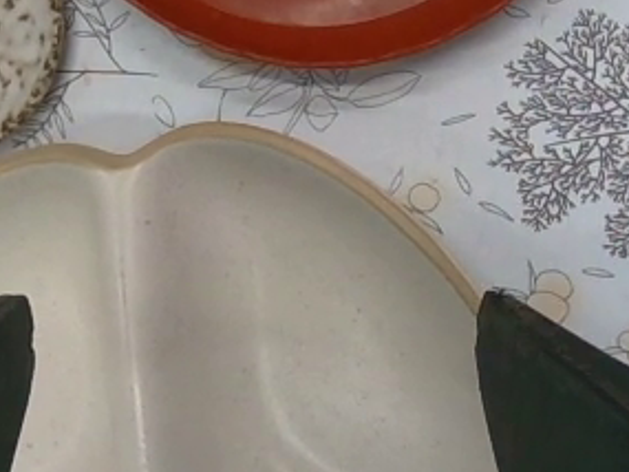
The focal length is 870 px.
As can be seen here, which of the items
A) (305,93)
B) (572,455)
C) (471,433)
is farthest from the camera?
(305,93)

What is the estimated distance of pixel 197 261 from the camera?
0.757ft

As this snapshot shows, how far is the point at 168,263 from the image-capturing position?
227 mm

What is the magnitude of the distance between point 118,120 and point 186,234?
2.09 inches

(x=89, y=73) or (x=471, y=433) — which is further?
(x=89, y=73)

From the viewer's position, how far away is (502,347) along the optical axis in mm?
136

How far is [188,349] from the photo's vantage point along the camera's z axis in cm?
23.1

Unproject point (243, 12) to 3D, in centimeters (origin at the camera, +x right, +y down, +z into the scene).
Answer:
(-2.0, -6.4, 24.3)

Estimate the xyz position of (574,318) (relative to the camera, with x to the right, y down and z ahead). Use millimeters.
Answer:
(69, 22, 235)

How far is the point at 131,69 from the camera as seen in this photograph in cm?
25.6

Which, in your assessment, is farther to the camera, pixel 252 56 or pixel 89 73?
pixel 89 73

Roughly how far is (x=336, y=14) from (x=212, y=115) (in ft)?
0.15

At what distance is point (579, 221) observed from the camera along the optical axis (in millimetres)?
233

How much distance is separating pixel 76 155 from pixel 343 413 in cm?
9.8

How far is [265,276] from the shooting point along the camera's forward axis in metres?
0.24

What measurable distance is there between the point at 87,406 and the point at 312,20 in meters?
0.13

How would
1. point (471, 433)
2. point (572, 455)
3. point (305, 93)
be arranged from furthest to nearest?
point (305, 93) → point (471, 433) → point (572, 455)

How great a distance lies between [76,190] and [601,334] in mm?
144

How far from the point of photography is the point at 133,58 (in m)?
0.26

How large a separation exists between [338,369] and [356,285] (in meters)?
0.02

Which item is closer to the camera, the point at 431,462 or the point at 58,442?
the point at 431,462

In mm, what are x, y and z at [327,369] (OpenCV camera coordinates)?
(3, 36, 235)

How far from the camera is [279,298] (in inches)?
9.32
